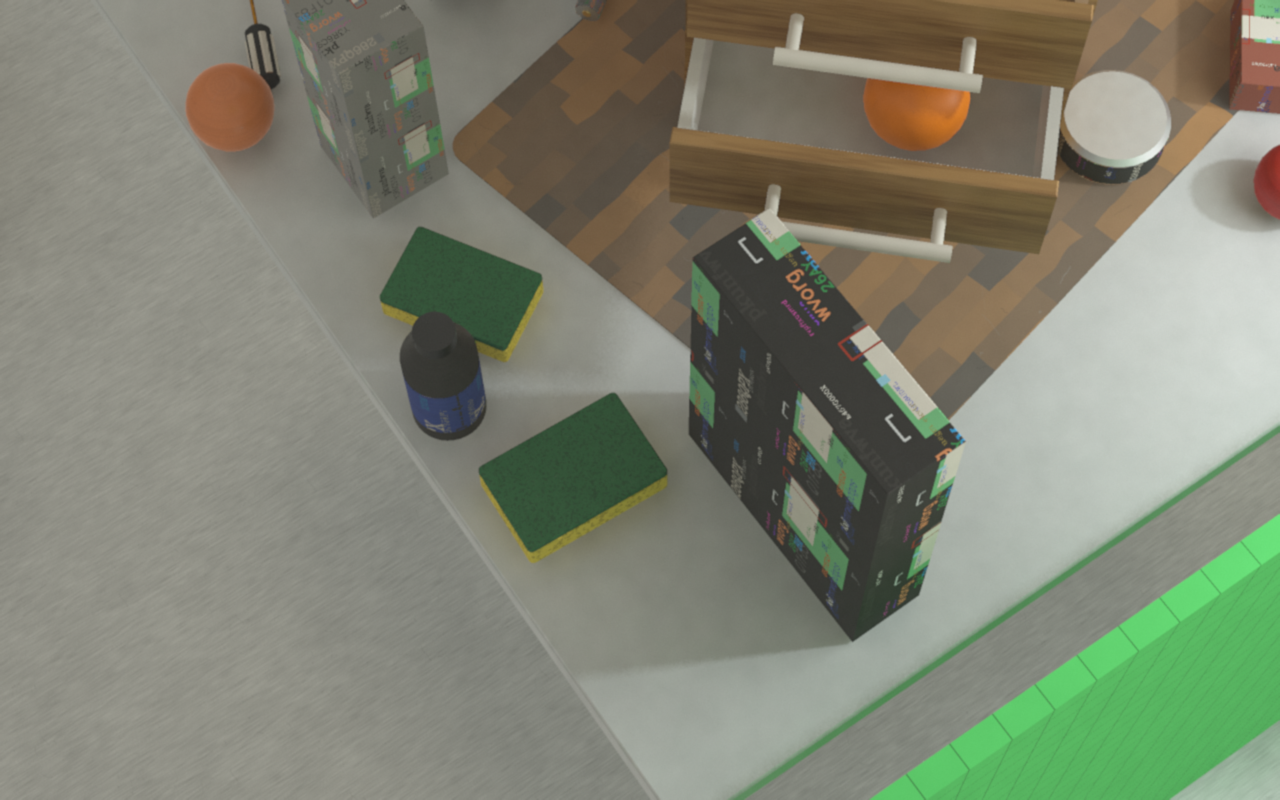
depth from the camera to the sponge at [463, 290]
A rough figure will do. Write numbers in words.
Six feet
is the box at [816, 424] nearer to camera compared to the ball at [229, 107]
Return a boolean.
True
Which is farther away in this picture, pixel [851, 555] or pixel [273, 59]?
Pixel [273, 59]
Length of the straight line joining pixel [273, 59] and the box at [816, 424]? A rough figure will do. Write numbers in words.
Two feet
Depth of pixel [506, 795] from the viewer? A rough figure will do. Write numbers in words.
Eight feet
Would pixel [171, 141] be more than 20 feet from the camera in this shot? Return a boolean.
False
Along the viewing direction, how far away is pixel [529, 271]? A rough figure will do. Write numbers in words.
Six feet
